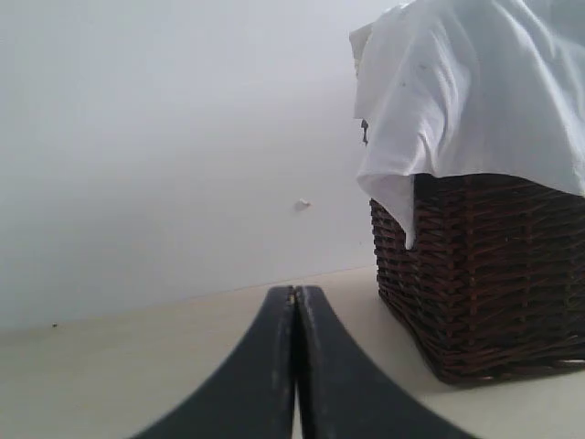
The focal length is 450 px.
### Say which is nearer to the lens: the spot at 561,59 or the spot at 406,420. Answer in JSON.
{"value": "spot at 406,420"}

### Next, the distance between the spot at 52,40 and the spot at 545,51. I need it in centimetres. Answer in JSON.
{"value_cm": 56.5}

### depth of the spot at 529,273
I need it in centimetres. Answer in JSON.
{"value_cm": 42.1}

### For this image, determine the depth of the spot at 435,276. I need it in centimetres. Answer in JSON.
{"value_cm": 46.9}

